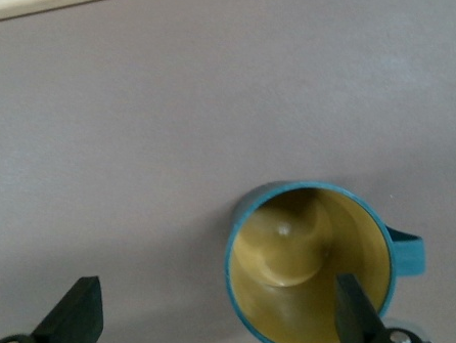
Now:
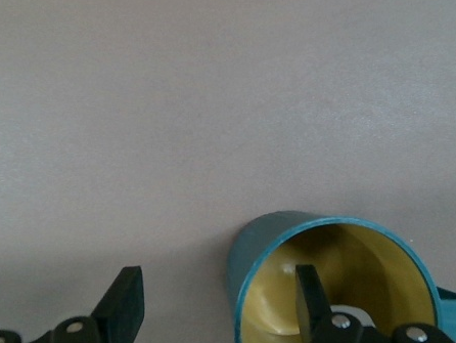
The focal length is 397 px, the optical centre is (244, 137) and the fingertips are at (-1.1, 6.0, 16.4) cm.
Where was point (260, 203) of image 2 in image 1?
[253, 177]
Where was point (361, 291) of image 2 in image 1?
[346, 246]
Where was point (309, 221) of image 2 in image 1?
[277, 188]
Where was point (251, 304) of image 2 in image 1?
[253, 263]
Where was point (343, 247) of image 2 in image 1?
[328, 208]
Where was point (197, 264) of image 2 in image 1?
[205, 234]
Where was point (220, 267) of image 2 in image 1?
[225, 234]
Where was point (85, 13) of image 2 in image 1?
[83, 29]
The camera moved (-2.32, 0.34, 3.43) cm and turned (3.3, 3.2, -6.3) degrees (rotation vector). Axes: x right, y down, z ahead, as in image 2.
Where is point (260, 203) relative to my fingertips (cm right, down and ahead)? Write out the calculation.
Match in image 1: (253, 177)
Lens distortion: small
Without the rotation = (253, 177) rotated by (-3.3, -3.2, 6.3) degrees = (225, 200)
Disparity in x = 225 - 260 = -35 px
Pixels from centre = 225 - 244 = -19 px
Depth = (focal length · move right - pixels from centre · move ahead) / disparity = (397 · (-2.32) - (-19) · 3.43) / (-35) = (-921.04 - (-65.17)) / (-35) = -855.87 / (-35) = 24.5 cm
Right of the camera = (x - centre x) · depth / focal length = (260 - 244) · 24.5 / 397 = 1.0 cm
Down from the camera = (y - centre y) · depth / focal length = (203 - 137) · 24.5 / 397 = 4.1 cm
Offset = (right, down, depth) - fingertips = (1.0, 4.1, 24.5) - (-1.1, 6.0, 16.4) = (2.1, -1.9, 8.1) cm
Between the fingers? no
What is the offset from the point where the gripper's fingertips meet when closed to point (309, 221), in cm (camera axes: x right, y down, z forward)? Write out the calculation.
Match in image 1: (277, 188)
Lens distortion: small
Without the rotation = (277, 188) rotated by (-3.3, -3.2, 6.3) degrees = (248, 213)
Disparity in x = 248 - 309 = -61 px
Pixels from centre = 248 - 244 = 4 px
Depth = (focal length · move right - pixels from centre · move ahead) / disparity = (397 · (-2.32) - 4 · 3.43) / (-61) = (-921.04 - 13.72) / (-61) = -934.76 / (-61) = 15.3 cm
Right of the camera = (x - centre x) · depth / focal length = (309 - 244) · 15.3 / 397 = 2.5 cm
Down from the camera = (y - centre y) · depth / focal length = (221 - 137) · 15.3 / 397 = 3.2 cm
Offset = (right, down, depth) - fingertips = (2.5, 3.2, 15.3) - (-1.1, 6.0, 16.4) = (3.6, -2.8, -1.1) cm
Between the fingers? no
